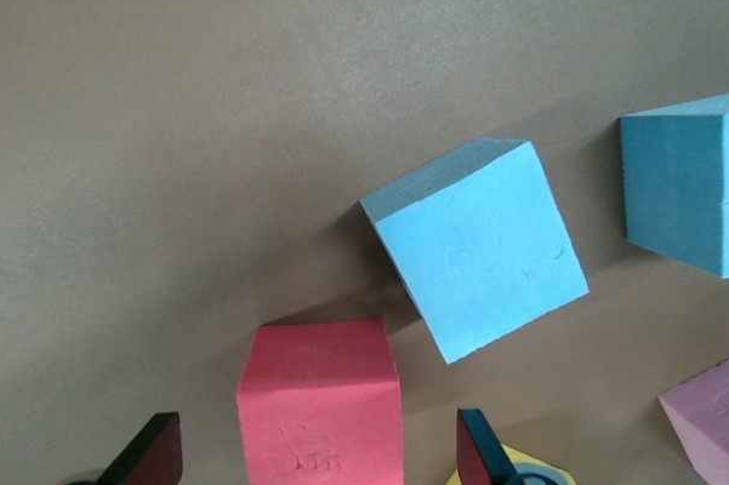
left/right shift for the blue block near x=480, y=266 (centimetres; count right as positive): +5.7
forward end effector travel left to the blue block near x=480, y=266 (centimetres): 0.7
the blue block near x=480, y=266 vertical offset from gripper line, end-effector frame (centimetres; count up as positive): +5.3
the red block near x=319, y=433 separation from fingertips (centimetres): 1.8
